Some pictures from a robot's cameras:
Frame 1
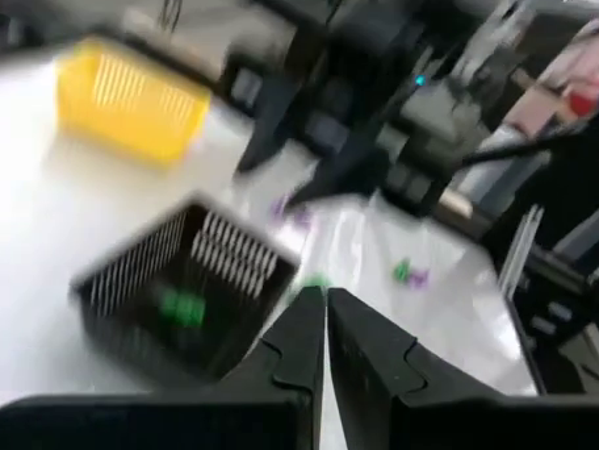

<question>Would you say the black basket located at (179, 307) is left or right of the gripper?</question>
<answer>Left, no doubt.</answer>
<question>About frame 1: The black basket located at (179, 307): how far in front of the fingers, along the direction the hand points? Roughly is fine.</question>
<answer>About 193 mm.</answer>
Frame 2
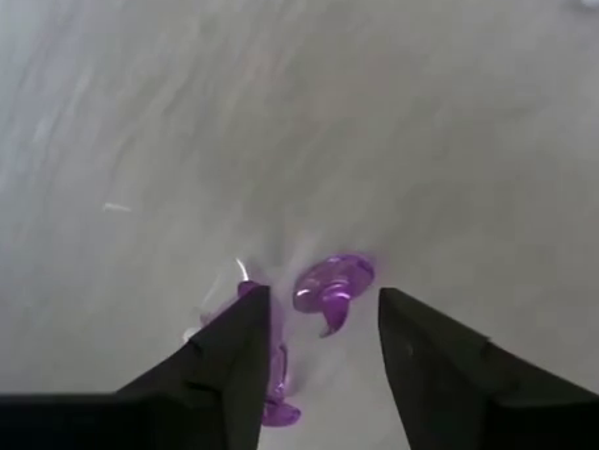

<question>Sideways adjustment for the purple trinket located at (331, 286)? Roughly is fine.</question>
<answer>Estimate: 2 mm to the right.</answer>
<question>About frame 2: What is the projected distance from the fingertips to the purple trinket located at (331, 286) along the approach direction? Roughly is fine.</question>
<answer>About 11 mm, forward only.</answer>
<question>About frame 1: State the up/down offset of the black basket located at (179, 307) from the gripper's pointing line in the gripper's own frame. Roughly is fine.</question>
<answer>I'd say 112 mm down.</answer>
